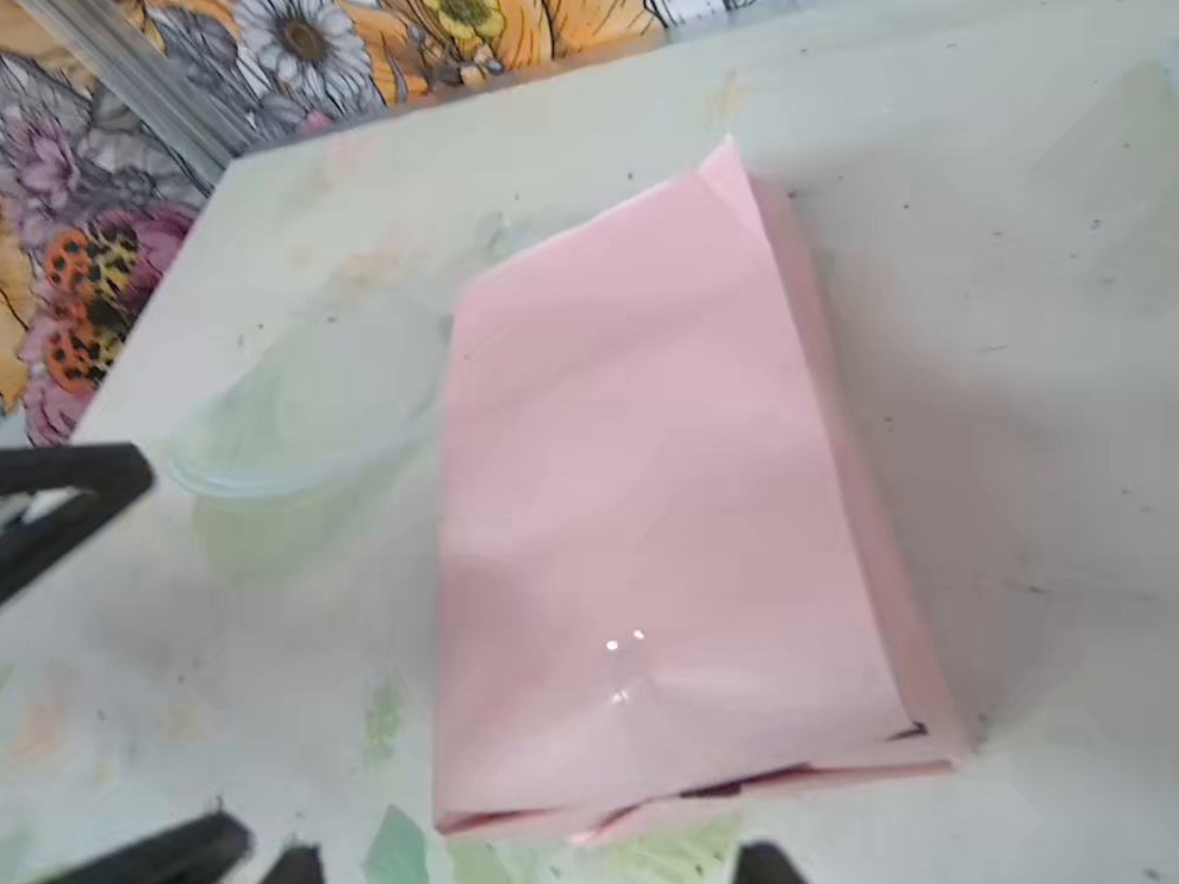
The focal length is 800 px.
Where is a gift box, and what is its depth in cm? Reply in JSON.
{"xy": [681, 621], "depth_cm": 21.8}
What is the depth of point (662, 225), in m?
0.296
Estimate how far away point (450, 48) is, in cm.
61.3
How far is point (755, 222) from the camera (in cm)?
27.2
